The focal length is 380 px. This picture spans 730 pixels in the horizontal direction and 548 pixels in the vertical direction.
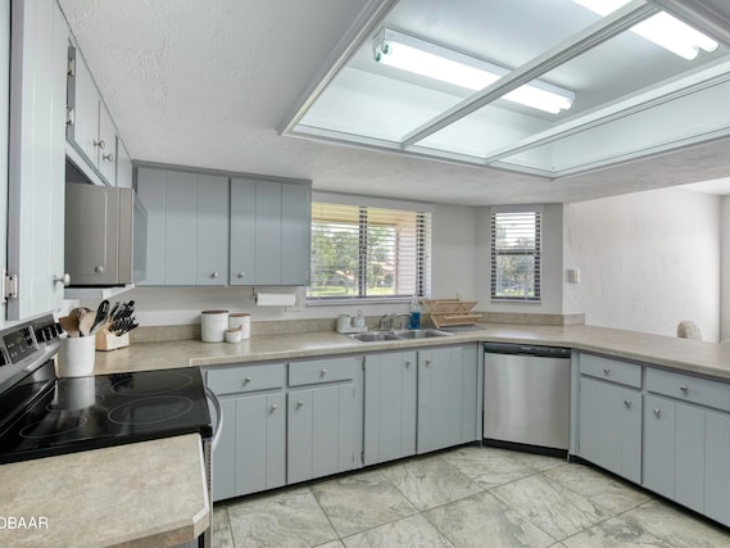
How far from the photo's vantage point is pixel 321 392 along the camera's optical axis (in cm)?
244

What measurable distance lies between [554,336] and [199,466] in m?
2.75

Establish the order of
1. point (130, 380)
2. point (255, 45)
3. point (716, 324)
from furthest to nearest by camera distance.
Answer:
point (716, 324) > point (130, 380) > point (255, 45)

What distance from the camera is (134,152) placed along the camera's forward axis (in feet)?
7.09

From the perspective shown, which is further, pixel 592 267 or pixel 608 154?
pixel 592 267

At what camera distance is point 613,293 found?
13.3 feet

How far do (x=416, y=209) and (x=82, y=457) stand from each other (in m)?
3.00

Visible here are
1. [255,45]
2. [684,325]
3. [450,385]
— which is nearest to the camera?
[255,45]

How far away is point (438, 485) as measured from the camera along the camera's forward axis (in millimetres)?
2482

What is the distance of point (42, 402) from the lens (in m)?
1.40

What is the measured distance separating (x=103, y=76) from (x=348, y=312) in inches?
91.4

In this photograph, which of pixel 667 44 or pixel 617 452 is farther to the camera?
pixel 617 452

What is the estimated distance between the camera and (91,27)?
1072 millimetres

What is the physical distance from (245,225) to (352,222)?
3.26 ft

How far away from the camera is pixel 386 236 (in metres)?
3.47

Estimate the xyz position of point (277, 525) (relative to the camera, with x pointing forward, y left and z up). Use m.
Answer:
(2.06, 0.48, -1.37)

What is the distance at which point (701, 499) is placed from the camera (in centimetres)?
214

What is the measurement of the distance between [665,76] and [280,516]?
3.03 m

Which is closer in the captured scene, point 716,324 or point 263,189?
point 263,189

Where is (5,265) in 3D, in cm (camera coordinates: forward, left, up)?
(73, 71, 2)

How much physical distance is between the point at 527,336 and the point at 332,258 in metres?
1.68

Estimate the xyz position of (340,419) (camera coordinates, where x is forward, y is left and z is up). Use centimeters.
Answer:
(250, 16, -96)

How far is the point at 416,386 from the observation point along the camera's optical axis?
2782 mm
